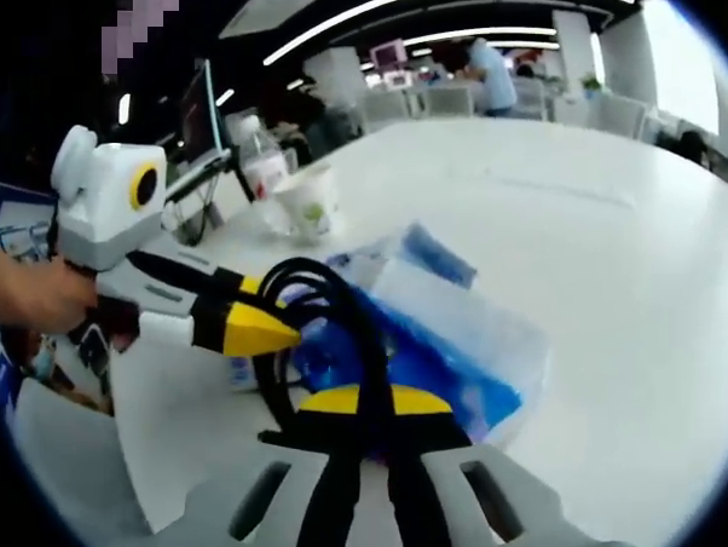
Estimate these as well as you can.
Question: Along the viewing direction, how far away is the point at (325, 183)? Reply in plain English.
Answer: The distance from the camera to the point at (325, 183) is 26.9 cm.

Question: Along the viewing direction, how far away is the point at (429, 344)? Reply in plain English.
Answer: The distance from the camera to the point at (429, 344) is 12.1 cm.

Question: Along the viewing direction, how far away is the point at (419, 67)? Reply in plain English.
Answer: The distance from the camera to the point at (419, 67) is 306.0 cm.

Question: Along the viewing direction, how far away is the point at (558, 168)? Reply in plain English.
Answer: The distance from the camera to the point at (558, 168) is 30.7 cm.

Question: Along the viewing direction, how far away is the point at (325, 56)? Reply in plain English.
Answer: The distance from the camera to the point at (325, 56) is 362.2 cm.

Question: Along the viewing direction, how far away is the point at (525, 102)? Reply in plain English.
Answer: The distance from the camera to the point at (525, 102) is 183.5 cm.

